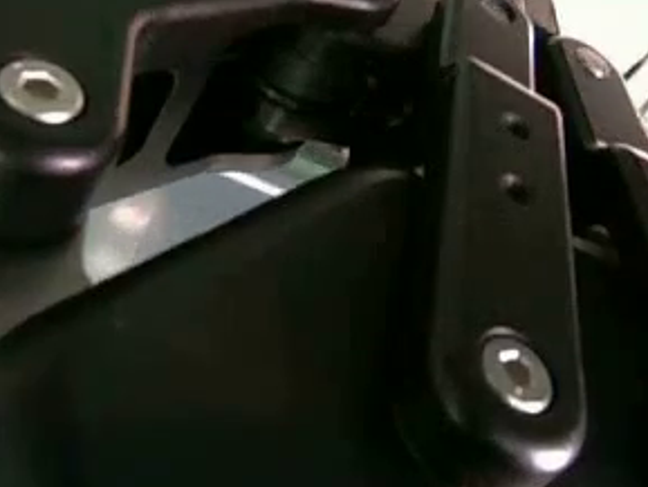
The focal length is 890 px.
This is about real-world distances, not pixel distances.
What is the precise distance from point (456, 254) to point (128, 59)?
36mm

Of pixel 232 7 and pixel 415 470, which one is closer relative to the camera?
pixel 415 470

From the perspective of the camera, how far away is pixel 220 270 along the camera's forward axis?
0.076 meters

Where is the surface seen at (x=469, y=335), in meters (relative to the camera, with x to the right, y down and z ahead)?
(0.012, 0.007, 0.071)

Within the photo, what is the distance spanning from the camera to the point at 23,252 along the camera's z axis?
0.080 metres

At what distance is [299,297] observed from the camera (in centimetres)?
7.8

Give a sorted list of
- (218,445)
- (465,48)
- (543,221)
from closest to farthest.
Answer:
(218,445) → (543,221) → (465,48)

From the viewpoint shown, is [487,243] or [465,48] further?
[465,48]

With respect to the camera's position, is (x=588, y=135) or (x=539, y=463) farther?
(x=588, y=135)

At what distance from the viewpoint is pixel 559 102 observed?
12.1 cm

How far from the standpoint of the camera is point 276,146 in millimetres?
115

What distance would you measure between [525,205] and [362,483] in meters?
0.034

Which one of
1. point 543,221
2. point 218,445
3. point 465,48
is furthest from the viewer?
point 465,48

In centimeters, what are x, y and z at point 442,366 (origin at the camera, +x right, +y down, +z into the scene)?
(0.9, 0.9, 6.8)

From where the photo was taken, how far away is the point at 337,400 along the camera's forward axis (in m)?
0.071

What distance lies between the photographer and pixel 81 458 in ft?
0.198

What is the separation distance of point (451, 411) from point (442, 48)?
58 mm

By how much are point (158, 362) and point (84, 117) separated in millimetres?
23

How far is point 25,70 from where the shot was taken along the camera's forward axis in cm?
7.8

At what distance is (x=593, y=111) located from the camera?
0.118 metres

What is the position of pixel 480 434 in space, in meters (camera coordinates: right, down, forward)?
(0.012, 0.014, 0.066)
